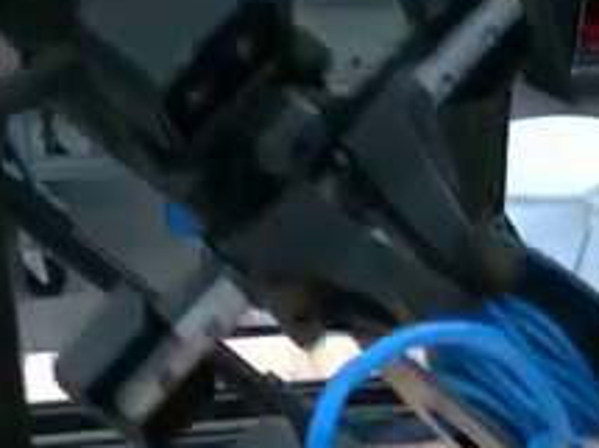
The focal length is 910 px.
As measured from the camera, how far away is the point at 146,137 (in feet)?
0.821

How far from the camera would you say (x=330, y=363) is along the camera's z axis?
31.07 inches

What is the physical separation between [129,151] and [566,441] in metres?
0.147

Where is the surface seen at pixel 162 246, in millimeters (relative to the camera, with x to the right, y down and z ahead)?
(-423, 71, 2747)

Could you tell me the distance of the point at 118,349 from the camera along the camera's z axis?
23.5cm

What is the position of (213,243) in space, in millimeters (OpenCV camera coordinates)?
(-24, 6, 248)

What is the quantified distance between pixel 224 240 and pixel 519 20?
115 millimetres

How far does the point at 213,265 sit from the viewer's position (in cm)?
25.6

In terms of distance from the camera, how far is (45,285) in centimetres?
247.1

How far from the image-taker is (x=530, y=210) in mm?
1766

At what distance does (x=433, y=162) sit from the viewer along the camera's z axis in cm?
23.8

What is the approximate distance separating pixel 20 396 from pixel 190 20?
464 mm

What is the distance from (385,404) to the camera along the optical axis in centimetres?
70.6

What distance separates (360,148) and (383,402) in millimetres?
503

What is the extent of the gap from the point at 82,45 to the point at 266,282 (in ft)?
0.253

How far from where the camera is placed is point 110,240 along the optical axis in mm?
2754

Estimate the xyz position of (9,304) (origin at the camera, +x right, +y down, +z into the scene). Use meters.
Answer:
(-0.194, 0.054, 0.584)

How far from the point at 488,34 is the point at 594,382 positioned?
0.122 m
